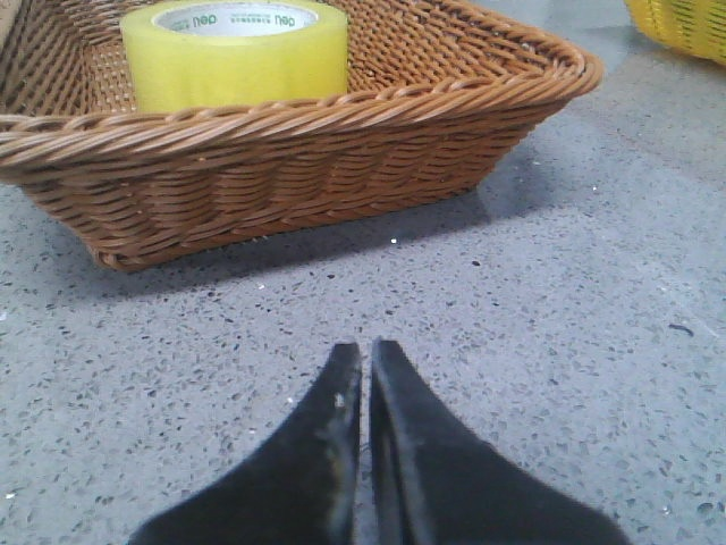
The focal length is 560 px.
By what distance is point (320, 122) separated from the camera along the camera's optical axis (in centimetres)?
17.6

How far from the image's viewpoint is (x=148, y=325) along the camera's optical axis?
0.190 metres

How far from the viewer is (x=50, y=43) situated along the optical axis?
31.4cm

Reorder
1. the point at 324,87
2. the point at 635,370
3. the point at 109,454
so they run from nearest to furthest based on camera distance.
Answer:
1. the point at 109,454
2. the point at 635,370
3. the point at 324,87

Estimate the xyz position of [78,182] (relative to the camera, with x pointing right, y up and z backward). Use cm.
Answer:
(-8.4, 2.0, -16.6)

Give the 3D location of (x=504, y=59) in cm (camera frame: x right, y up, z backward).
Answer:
(6.7, 9.1, -26.9)

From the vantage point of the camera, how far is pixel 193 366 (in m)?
0.176

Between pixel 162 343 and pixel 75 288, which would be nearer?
pixel 162 343

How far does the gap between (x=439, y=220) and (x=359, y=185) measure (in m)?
0.046

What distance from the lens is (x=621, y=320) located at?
20.0 centimetres

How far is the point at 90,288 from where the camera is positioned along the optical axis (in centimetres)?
20.4

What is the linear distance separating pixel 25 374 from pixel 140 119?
0.279ft

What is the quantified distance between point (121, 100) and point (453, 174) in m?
0.205

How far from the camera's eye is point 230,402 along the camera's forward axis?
165 millimetres

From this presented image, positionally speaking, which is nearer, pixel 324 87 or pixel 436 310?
pixel 436 310

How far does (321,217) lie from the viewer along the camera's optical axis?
0.773 ft

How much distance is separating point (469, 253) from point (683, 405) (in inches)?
3.61

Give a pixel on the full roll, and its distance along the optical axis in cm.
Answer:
(236, 50), 23.5 cm
